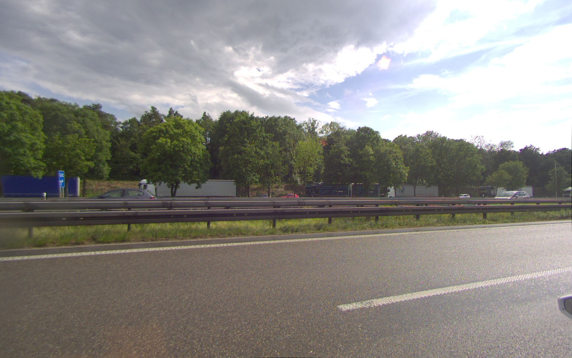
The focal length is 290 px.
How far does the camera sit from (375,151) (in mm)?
47112

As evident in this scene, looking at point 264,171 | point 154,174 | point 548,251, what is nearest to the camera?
point 548,251

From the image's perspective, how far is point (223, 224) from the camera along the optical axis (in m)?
9.36

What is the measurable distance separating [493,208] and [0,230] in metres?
17.0

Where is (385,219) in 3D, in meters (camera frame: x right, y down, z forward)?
(3.45, 1.30, 10.39)

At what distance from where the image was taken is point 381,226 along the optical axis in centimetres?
982

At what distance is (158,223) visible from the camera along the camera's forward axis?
8.58 meters

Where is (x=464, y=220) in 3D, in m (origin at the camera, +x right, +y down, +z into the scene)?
(6.93, 1.49, 11.56)

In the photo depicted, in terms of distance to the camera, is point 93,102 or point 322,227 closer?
point 322,227

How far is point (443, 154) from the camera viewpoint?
57529mm

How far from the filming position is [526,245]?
23.4ft

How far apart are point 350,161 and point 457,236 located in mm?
40653

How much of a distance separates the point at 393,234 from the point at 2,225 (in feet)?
30.6

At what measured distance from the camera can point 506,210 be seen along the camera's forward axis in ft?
44.6

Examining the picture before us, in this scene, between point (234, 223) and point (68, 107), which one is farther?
point (68, 107)

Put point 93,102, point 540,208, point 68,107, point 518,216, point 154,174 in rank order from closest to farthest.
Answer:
1. point 518,216
2. point 540,208
3. point 154,174
4. point 68,107
5. point 93,102

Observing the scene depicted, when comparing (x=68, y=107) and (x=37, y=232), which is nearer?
(x=37, y=232)

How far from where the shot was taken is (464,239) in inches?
301

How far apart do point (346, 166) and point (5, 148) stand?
39809 millimetres

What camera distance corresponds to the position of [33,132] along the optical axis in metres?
30.3

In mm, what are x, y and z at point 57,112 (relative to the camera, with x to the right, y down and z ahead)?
(-39415, -11287, 50041)

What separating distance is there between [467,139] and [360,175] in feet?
80.7

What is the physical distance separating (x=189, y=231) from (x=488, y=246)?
726cm
